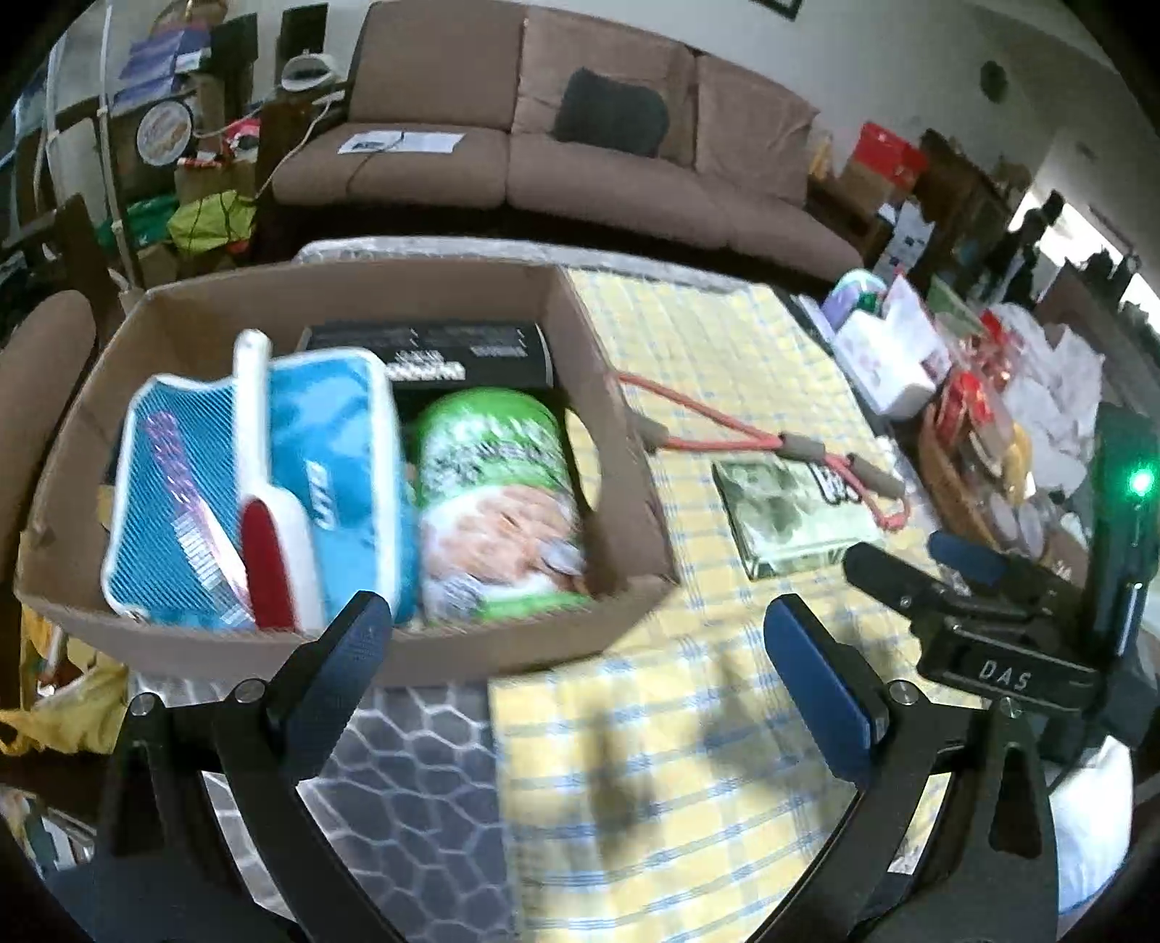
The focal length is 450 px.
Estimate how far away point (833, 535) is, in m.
0.388
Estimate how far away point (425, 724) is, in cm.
23.3
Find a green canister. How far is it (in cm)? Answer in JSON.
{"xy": [497, 505], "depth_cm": 21.8}
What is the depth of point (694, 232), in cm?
106.5
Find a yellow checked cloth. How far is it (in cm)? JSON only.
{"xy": [670, 793], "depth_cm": 18.8}
